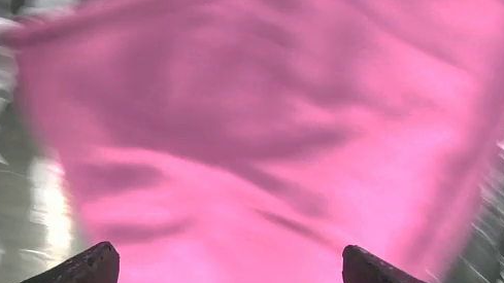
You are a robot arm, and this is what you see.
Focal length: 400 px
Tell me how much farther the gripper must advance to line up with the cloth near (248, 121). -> Approx. 130 millimeters.
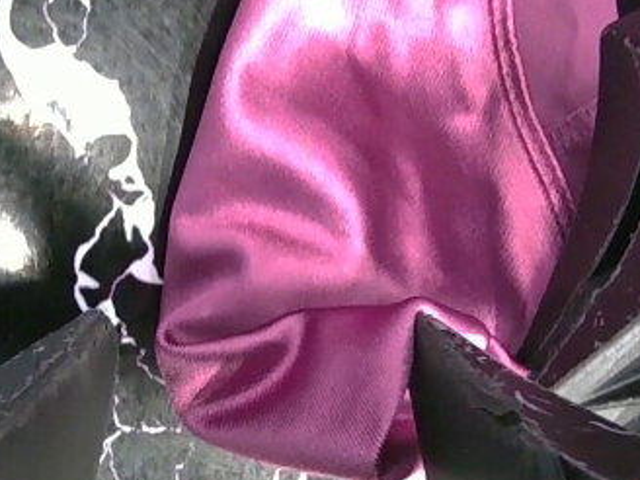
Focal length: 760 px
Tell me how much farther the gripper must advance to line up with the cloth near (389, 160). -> Approx. 42 millimeters.
